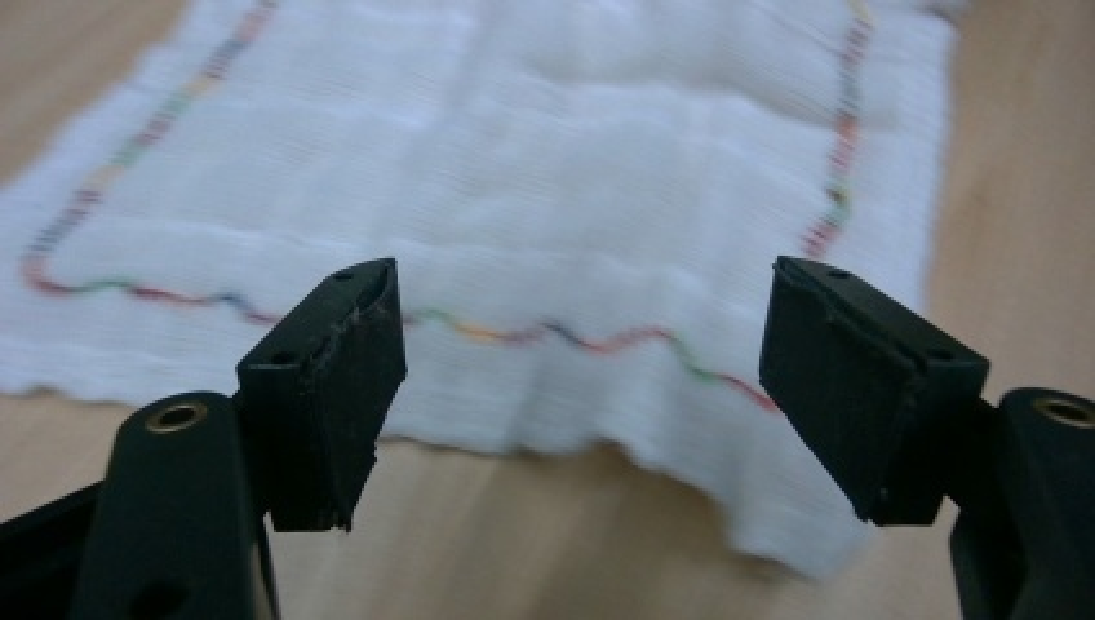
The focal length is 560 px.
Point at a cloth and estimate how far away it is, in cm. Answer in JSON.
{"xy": [517, 205], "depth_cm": 16.4}
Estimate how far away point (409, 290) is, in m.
0.155
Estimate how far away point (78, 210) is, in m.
0.171
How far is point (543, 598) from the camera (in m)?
0.122
